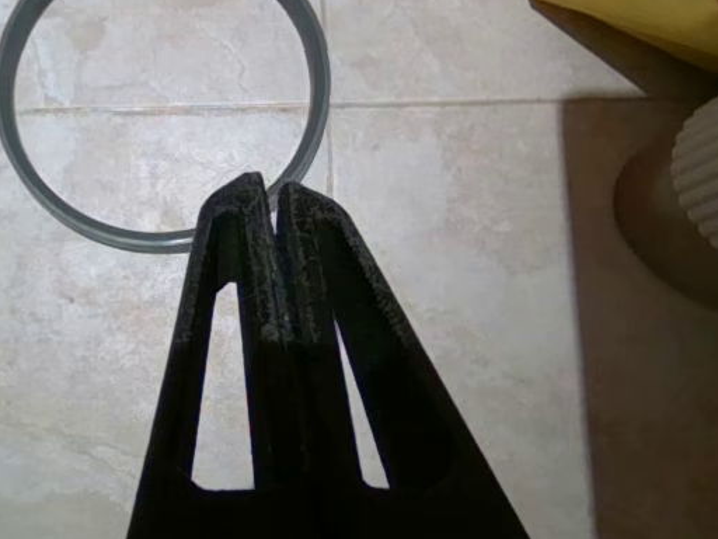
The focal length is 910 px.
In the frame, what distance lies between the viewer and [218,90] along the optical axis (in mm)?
682

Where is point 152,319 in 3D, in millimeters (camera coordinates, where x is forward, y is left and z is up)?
(653, 156, -37)

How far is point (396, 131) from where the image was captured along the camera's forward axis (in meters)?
0.699

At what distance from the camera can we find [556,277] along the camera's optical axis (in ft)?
2.310

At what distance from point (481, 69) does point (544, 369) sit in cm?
23.3

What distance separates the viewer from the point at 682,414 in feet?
2.311

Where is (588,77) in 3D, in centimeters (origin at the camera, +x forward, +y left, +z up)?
(72.8, -17.1, 14.9)

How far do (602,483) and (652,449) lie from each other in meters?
0.045

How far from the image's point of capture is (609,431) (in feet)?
2.278

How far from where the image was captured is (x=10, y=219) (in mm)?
644

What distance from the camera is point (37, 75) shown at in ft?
2.166

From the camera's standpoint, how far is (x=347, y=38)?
703 mm

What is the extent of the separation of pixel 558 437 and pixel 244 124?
1.072 feet

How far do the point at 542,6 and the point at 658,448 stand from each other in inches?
13.55

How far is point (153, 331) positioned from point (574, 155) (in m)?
0.346

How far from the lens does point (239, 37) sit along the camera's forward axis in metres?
0.690

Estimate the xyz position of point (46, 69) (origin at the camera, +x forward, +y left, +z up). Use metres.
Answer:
(0.662, 0.243, 0.155)

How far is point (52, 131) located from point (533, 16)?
1.263ft
